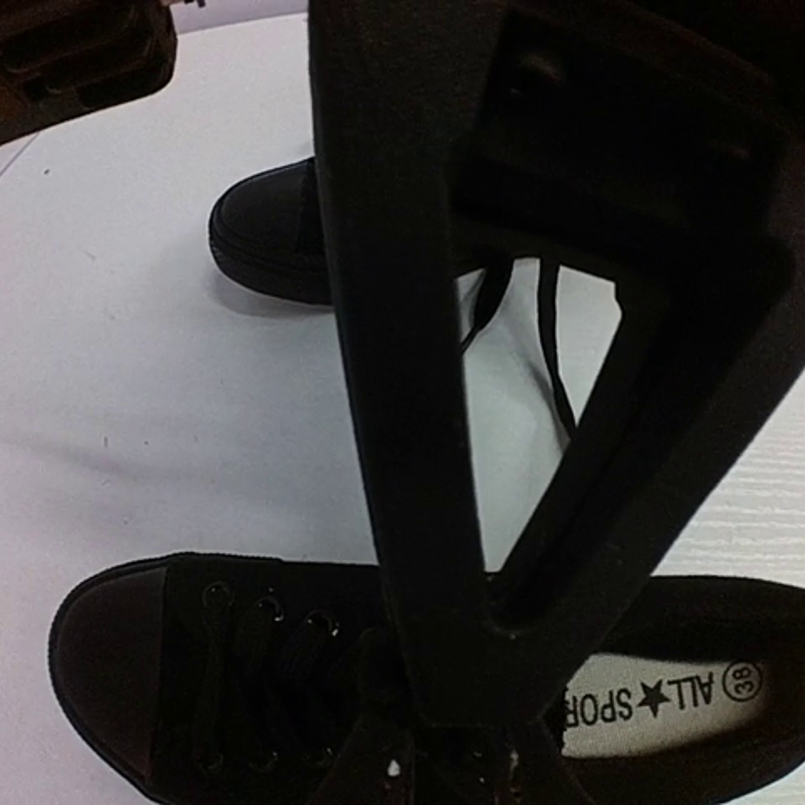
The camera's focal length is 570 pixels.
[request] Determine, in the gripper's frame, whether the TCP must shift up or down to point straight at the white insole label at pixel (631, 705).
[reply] down
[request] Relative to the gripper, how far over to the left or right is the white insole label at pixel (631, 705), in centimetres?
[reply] 5.0 centimetres right
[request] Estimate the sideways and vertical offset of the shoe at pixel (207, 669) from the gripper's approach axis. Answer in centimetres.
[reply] 6.7 centimetres left and 3.6 centimetres down
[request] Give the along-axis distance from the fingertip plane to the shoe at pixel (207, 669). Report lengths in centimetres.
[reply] 2.3 centimetres
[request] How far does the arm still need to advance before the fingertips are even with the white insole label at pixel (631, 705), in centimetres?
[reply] 2.7 centimetres
